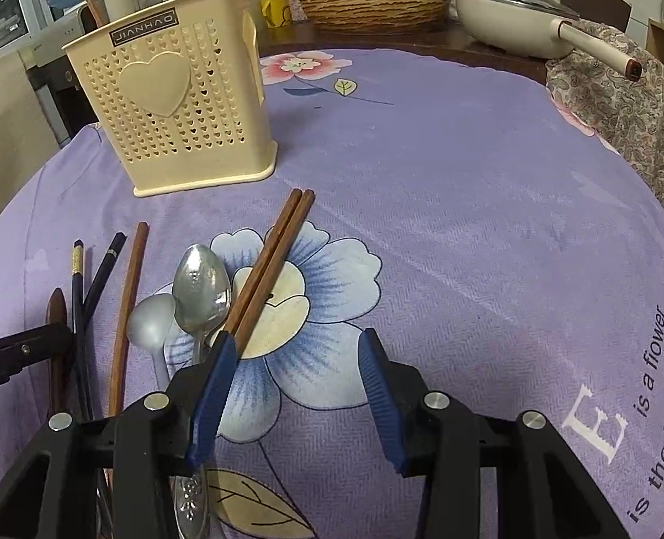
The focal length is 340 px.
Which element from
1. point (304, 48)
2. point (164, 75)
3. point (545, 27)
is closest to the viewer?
point (164, 75)

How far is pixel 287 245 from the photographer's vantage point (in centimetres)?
20.5

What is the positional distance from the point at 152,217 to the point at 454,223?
22.6 centimetres

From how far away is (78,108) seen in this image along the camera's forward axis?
27.77 inches

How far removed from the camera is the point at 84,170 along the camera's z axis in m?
0.323

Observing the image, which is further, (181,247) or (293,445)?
(181,247)

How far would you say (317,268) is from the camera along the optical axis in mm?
196

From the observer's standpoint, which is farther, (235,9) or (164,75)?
(164,75)

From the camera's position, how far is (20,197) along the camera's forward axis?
31.3 centimetres

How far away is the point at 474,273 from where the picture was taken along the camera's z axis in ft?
0.587

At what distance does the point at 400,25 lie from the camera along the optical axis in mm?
585

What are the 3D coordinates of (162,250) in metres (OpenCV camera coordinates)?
(-0.119, -0.012, 0.217)

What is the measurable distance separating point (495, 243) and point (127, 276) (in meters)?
0.238

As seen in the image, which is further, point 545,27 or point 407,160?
point 545,27

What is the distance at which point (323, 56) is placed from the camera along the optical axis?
49.6cm

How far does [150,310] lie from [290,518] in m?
0.142

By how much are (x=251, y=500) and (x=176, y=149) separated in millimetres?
245

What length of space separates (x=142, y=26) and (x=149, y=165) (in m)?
0.122

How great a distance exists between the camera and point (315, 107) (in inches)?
13.63

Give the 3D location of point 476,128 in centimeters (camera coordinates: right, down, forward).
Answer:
(13.9, -12.9, 28.0)

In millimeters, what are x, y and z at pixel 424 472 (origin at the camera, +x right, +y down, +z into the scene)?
(24, 50, 71)

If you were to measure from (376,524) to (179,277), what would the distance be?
0.540 feet

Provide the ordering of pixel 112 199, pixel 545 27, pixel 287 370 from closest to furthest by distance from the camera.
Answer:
pixel 287 370 → pixel 112 199 → pixel 545 27
